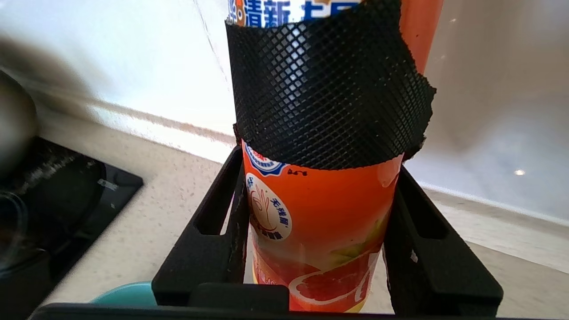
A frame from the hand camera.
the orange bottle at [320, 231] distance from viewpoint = 8.8 centimetres
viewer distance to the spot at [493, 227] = 22.7 centimetres
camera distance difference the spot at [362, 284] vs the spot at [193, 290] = 4.1 centimetres
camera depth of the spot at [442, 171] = 21.8 centimetres
